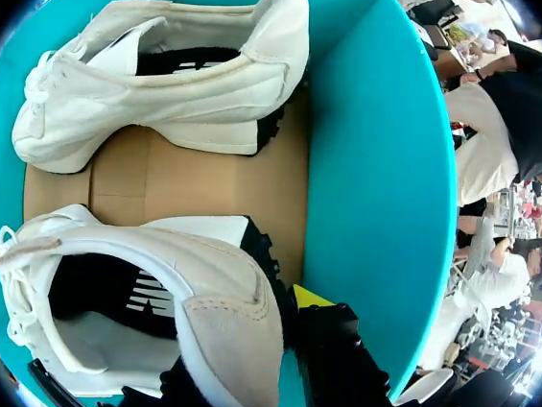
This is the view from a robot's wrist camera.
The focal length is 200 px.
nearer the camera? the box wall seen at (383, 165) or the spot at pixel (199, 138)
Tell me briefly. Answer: That's the box wall seen at (383, 165).
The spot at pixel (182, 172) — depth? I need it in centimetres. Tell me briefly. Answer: 15.7 cm or so.
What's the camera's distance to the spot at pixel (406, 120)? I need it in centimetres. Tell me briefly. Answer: The depth is 7.5 cm.
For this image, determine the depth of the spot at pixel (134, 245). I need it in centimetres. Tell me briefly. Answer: The spot at pixel (134, 245) sits about 6.5 cm away.
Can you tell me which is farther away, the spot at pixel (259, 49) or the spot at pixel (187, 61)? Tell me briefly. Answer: the spot at pixel (187, 61)
